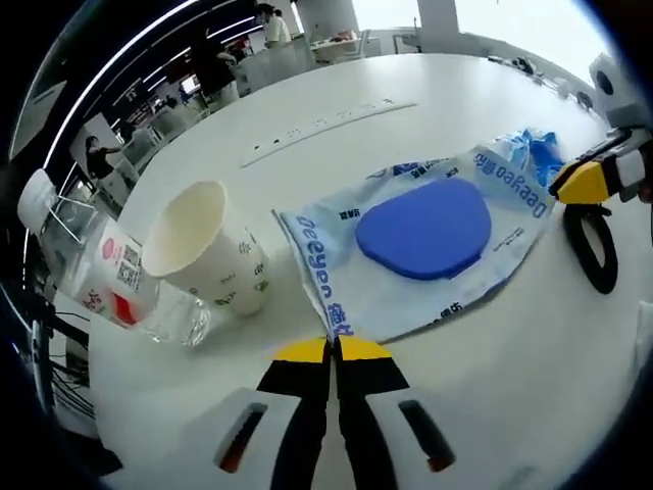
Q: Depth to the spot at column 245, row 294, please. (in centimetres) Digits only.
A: 12.1
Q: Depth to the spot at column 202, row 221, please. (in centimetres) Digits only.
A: 10.6
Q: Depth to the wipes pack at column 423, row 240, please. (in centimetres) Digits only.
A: 13.5
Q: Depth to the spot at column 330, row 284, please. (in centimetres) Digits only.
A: 13.8
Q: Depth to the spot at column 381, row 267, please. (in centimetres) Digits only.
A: 13.6
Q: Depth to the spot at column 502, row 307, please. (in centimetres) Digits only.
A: 10.6
